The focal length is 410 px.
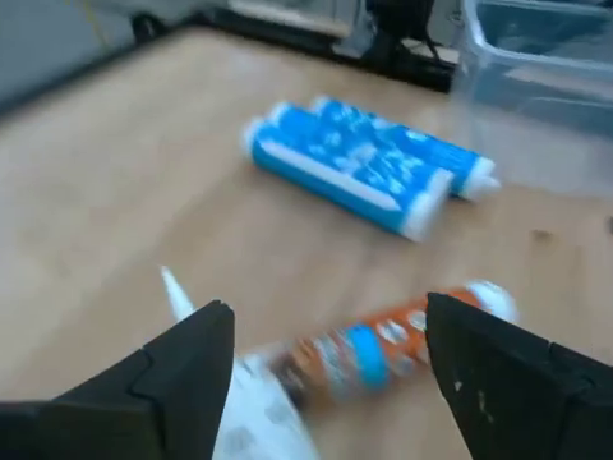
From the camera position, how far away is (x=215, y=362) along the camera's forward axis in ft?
0.276

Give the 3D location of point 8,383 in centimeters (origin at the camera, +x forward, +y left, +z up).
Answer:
(26.8, 20.2, -10.5)

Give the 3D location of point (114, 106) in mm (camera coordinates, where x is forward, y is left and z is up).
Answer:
(536, 255, 163)

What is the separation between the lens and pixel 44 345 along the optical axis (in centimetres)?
29.2

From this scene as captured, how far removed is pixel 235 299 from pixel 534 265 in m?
0.289

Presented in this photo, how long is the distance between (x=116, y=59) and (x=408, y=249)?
21.09 inches

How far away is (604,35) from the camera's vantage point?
47.9cm

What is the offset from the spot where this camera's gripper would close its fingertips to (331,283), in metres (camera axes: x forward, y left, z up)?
(0.256, -0.016, -0.027)

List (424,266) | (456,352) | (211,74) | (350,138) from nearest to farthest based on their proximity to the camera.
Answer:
(456,352)
(424,266)
(350,138)
(211,74)

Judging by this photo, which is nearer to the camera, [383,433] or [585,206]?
[383,433]

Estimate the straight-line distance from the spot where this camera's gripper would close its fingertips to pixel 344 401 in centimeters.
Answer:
21.0

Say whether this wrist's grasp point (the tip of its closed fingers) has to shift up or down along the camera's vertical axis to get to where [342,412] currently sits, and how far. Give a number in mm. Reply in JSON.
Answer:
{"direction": "down", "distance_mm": 107}

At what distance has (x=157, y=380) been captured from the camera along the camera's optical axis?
0.204ft

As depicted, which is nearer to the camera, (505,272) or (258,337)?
(258,337)

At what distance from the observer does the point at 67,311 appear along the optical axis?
1.035 feet

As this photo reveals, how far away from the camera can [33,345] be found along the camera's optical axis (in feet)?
0.951

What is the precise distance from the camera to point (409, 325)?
0.298 metres

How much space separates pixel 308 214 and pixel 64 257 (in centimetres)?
23.1

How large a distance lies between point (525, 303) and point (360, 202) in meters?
0.172

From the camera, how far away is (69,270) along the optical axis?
344 millimetres

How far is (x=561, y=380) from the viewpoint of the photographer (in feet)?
0.204

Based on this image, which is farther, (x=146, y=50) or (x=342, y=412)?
(x=146, y=50)

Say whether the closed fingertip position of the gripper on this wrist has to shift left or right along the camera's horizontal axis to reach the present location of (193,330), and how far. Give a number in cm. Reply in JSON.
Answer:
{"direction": "left", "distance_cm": 2.8}

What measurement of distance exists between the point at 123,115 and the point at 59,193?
0.158 m

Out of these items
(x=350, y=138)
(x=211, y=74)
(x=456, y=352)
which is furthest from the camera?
(x=211, y=74)

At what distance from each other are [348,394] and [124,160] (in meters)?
0.347

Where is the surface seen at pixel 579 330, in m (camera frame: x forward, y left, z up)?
(0.359, -0.232, -0.086)
